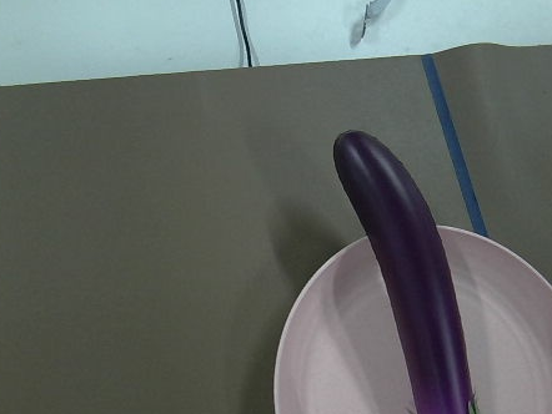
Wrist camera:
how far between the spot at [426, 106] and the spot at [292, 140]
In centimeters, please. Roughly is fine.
12 cm.
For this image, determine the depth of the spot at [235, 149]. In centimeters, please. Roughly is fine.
43 cm.
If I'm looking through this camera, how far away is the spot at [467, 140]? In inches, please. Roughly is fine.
19 in.
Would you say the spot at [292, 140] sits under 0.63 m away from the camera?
Yep.
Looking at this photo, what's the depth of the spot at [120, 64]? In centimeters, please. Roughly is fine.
55 cm.
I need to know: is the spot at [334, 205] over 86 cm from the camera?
Nope.
